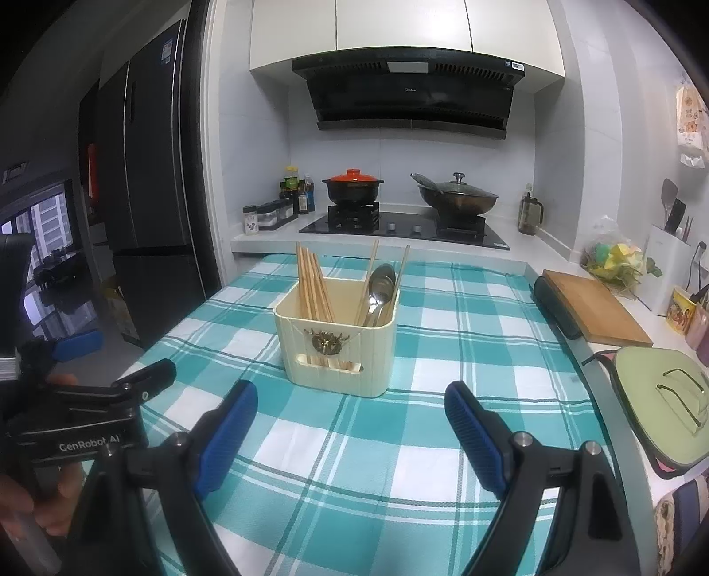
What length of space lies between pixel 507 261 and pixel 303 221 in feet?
2.757

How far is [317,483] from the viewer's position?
10.31 inches

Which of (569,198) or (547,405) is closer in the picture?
(547,405)

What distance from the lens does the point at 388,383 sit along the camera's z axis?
0.391 m

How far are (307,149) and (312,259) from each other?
1.101m

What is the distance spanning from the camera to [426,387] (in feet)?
1.293

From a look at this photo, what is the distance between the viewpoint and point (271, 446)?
1.005ft

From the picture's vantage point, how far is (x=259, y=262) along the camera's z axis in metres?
0.876

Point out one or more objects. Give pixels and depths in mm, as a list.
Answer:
- red-lidded pot (353, 185): 972 mm
- stove (403, 228): 973 mm

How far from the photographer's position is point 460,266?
0.778 metres

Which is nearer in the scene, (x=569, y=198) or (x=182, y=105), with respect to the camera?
(x=182, y=105)

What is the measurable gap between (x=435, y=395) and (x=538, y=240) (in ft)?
3.227

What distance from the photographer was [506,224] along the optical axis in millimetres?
1155

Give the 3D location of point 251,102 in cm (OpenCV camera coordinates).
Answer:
(-41.3, -85.5, 84.7)

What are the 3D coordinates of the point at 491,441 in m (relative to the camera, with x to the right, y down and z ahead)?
(0.049, 0.047, 0.076)

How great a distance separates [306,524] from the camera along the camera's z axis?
0.216 metres

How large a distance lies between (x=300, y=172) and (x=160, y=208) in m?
0.748

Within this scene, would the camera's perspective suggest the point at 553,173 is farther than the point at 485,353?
Yes
